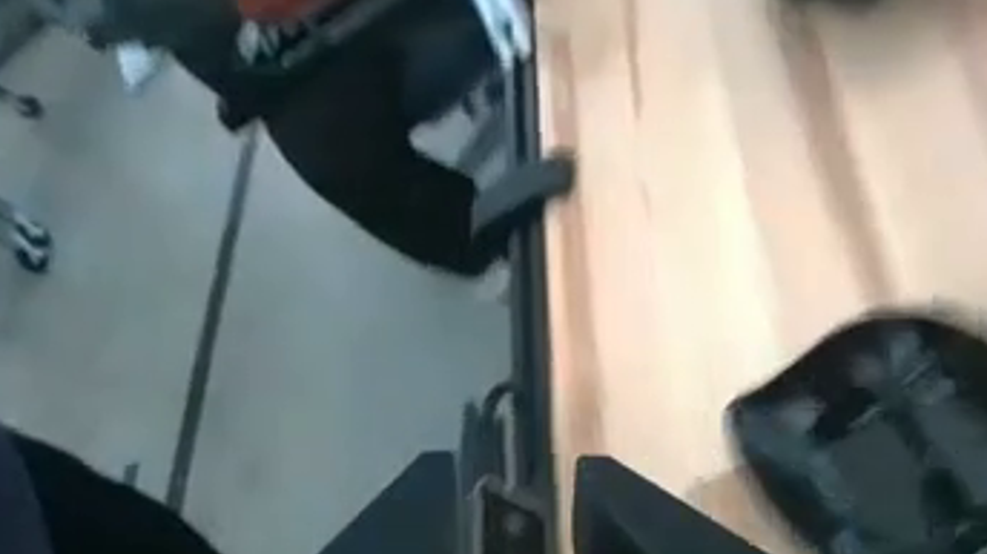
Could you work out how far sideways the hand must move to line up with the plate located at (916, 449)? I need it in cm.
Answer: 14 centimeters right
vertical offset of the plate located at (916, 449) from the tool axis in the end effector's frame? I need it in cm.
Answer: 8 centimeters down
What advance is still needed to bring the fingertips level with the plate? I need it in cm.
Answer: 16 centimeters
